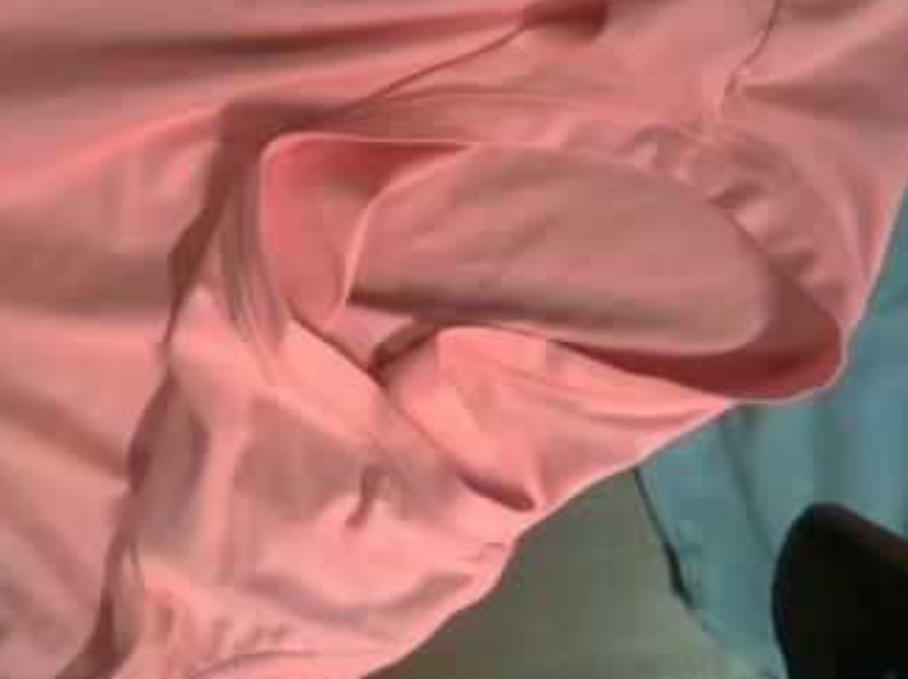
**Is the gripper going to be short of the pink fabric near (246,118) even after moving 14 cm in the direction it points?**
Yep

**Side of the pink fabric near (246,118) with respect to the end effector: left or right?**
Left

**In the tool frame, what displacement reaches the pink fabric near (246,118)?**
Left 4.3 cm; down 3.4 cm; forward 24.7 cm

